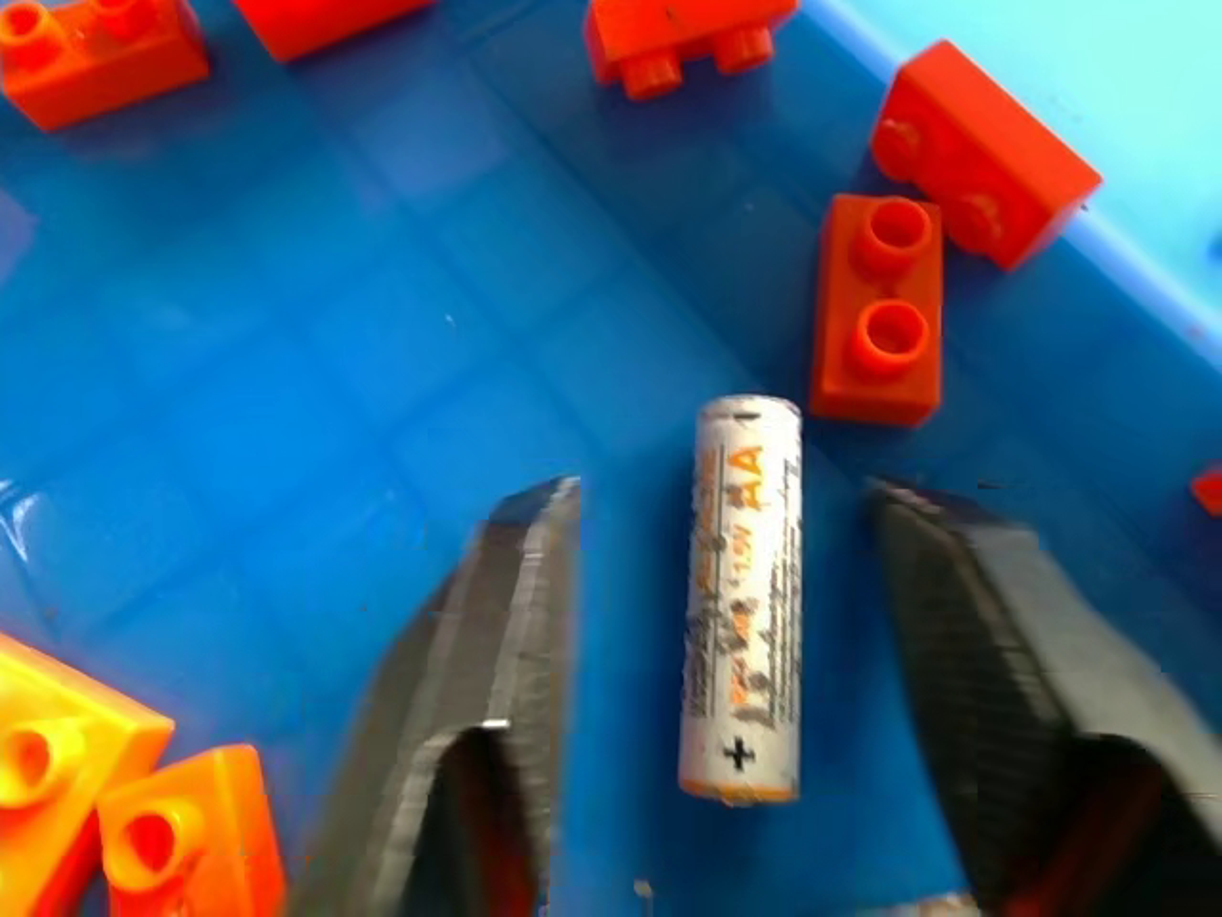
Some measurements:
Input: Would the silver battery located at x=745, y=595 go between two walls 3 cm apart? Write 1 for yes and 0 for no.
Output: 1
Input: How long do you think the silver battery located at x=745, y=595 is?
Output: I'd say 5.1 cm.
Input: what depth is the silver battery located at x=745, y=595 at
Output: Looks like 9.4 cm.
